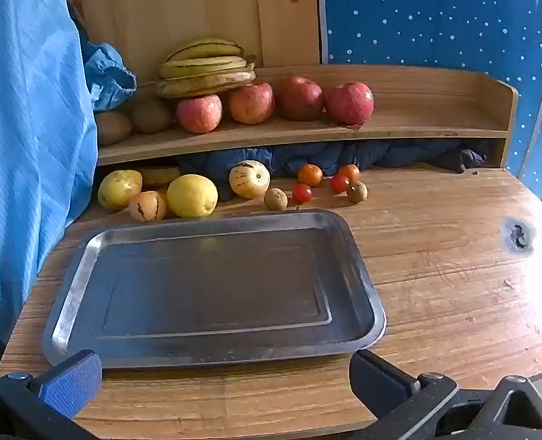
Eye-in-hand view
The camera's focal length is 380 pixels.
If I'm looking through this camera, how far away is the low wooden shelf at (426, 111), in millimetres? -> 573 mm.
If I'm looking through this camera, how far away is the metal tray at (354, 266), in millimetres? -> 368 mm.
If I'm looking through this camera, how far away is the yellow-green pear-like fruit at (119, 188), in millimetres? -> 464 mm.
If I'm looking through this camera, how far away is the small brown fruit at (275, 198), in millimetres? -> 460 mm.
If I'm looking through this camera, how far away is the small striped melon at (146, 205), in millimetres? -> 428 mm.
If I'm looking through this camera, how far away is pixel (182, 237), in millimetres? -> 429 mm.
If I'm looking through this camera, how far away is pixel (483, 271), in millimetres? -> 367 mm, roughly.
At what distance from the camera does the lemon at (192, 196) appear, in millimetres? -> Depth: 434 mm.
